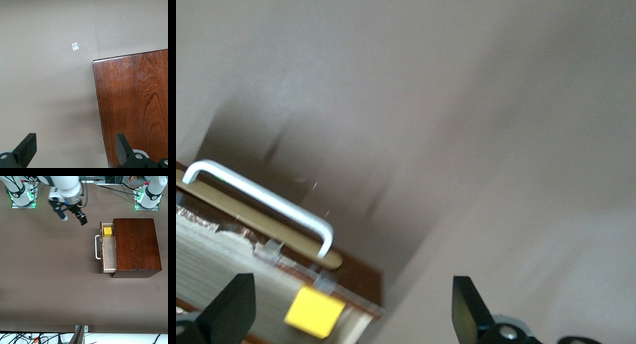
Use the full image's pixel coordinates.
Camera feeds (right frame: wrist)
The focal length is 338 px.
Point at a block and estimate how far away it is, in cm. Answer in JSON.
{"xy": [317, 311], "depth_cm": 35.8}
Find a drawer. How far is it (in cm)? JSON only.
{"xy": [177, 240], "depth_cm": 39.6}
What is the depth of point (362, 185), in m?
0.50
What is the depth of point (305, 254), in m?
0.35
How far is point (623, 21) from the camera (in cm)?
43.2
